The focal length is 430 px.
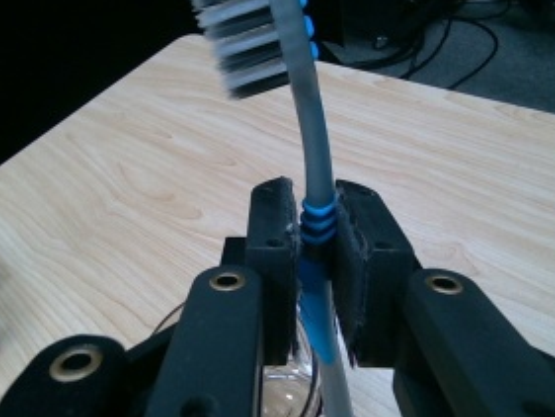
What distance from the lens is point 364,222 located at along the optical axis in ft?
0.28

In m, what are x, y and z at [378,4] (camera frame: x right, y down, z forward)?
(0.359, -0.727, 1.514)

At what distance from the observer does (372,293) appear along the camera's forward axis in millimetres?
78

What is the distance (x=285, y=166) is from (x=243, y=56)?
307 millimetres

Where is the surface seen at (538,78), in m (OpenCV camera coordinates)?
(0.792, -0.397, 1.291)

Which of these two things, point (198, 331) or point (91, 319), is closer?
point (198, 331)

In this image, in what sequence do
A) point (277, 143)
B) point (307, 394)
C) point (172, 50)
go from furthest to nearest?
point (172, 50) > point (277, 143) > point (307, 394)

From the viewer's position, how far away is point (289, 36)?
77 millimetres

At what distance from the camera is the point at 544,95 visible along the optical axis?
1237 mm

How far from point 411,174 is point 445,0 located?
1469mm

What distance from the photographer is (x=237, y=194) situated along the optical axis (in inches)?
14.96

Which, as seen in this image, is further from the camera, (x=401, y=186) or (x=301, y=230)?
(x=401, y=186)

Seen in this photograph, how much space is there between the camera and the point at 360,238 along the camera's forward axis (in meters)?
0.08

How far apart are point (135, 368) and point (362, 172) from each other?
0.32m

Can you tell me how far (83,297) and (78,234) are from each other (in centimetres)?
7.4

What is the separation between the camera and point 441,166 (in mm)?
345

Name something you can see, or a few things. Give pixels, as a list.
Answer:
- toothbrush [307,113]

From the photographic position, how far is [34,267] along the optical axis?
381 mm
